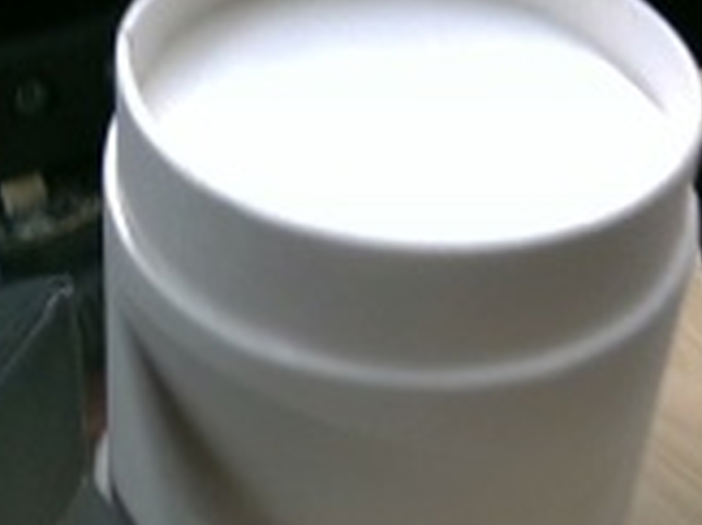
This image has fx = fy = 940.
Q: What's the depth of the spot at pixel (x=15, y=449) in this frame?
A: The camera is 3.1 inches from the spot at pixel (x=15, y=449).
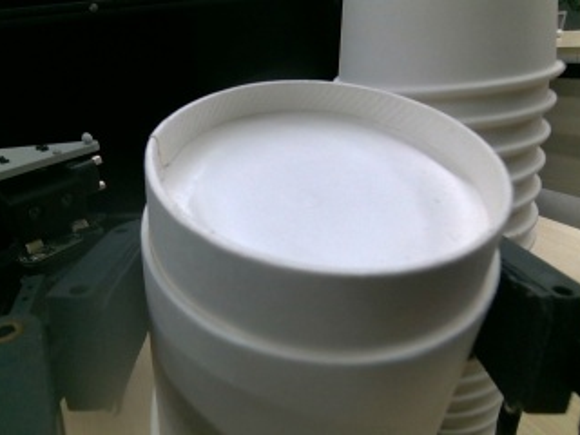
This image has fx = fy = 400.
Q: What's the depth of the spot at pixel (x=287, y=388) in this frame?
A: The camera is 2.4 inches from the spot at pixel (x=287, y=388).
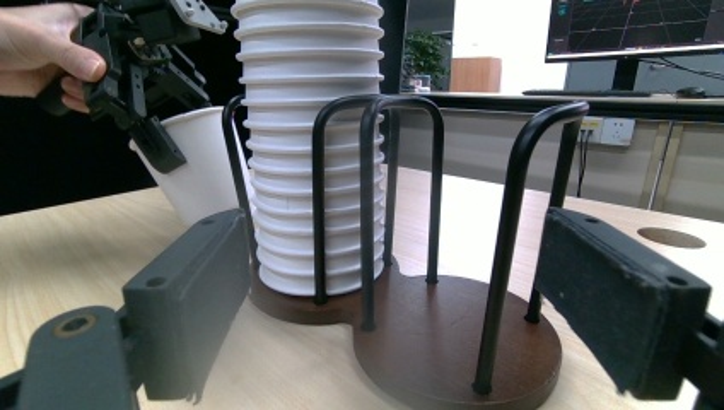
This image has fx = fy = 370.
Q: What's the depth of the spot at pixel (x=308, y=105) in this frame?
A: The camera is 7.6 inches from the spot at pixel (x=308, y=105).
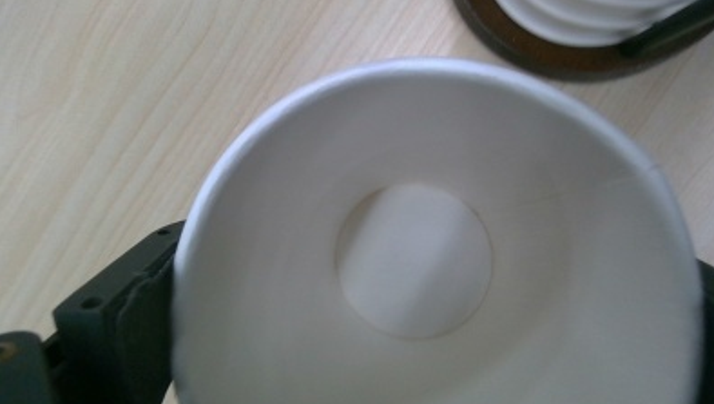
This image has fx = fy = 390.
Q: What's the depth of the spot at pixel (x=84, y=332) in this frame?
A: The camera is 2.1 inches from the spot at pixel (x=84, y=332).
